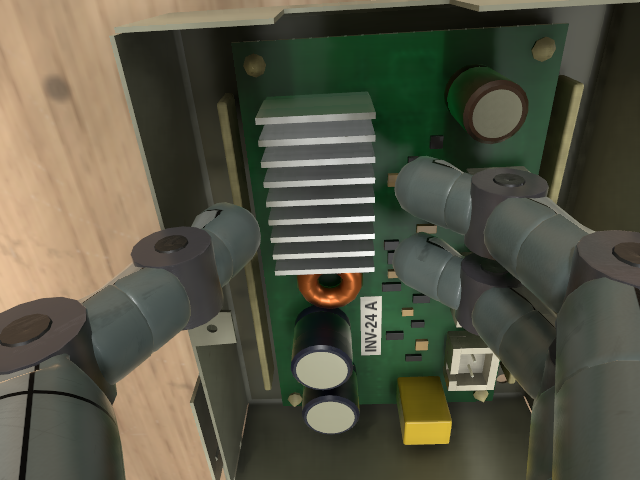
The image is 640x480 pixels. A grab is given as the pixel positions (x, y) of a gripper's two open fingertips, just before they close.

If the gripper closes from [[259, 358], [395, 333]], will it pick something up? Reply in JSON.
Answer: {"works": true}

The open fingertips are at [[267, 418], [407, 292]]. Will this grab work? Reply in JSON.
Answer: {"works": false, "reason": "blocked"}

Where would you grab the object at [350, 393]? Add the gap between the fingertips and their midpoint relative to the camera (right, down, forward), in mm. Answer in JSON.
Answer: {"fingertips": [[272, 363], [383, 353]], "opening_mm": 44, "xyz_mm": [3, 47, 179]}

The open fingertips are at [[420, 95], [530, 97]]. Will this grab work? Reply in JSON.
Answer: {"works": true}

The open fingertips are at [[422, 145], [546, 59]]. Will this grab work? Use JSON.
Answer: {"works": true}

